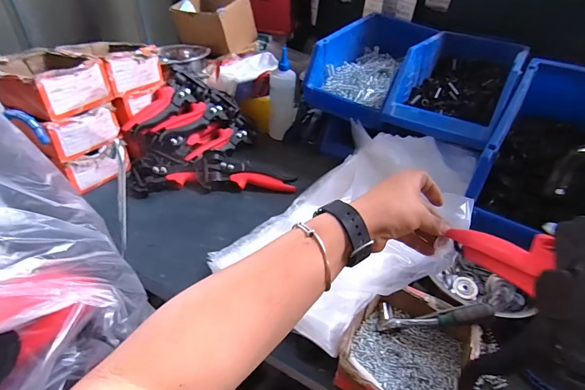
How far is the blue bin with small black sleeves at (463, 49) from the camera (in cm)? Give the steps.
Endpoints: (478, 36), (439, 139)
True size ≈ 22.5 cm
Size in pixels = √((478 − 439)² + (139 − 36)²) = 110 px
Focal length ≈ 360 px
Distance = focal length × true size / size in pixels = 360 × 22.5 / 110 = 73.6 cm
